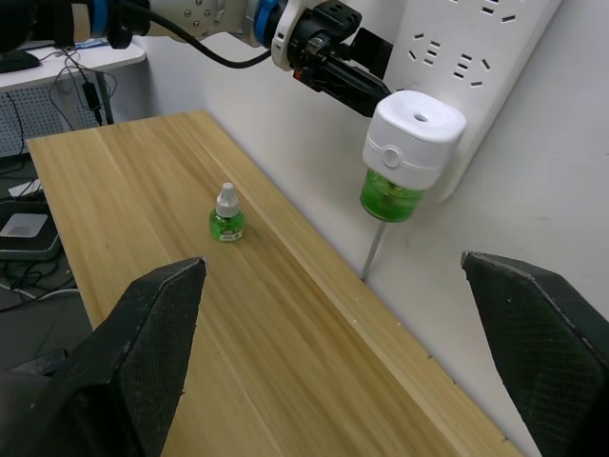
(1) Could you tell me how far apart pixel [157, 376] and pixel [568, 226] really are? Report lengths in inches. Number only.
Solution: 11.3
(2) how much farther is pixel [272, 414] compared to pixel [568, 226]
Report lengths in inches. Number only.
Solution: 3.3
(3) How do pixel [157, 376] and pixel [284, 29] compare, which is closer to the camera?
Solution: pixel [157, 376]
